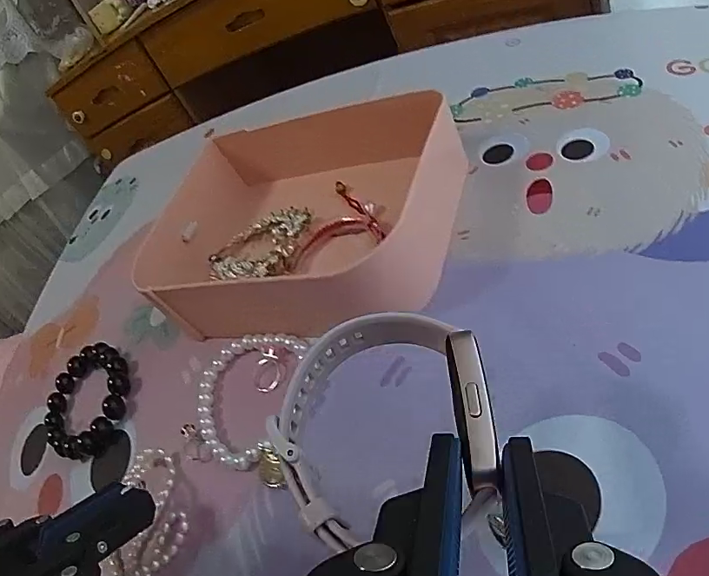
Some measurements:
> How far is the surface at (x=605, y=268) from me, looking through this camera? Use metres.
About 0.209 m.
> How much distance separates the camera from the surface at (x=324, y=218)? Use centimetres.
About 31.3 cm.
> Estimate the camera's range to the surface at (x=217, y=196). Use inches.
About 14.0 in.
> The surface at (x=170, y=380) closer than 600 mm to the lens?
Yes.
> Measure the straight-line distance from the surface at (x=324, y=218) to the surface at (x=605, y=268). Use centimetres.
About 16.4 cm.
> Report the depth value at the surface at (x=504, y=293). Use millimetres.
About 225 mm.
